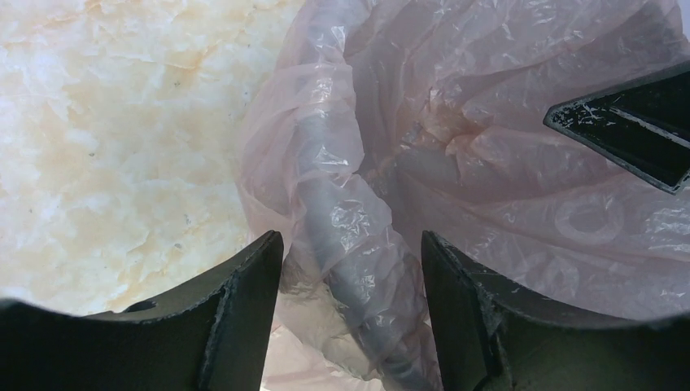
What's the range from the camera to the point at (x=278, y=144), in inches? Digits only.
5

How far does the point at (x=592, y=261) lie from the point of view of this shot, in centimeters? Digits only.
22

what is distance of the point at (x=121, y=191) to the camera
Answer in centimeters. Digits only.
32

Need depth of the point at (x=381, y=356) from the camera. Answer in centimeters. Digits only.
11

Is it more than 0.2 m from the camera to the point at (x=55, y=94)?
yes

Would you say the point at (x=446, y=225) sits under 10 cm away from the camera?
no

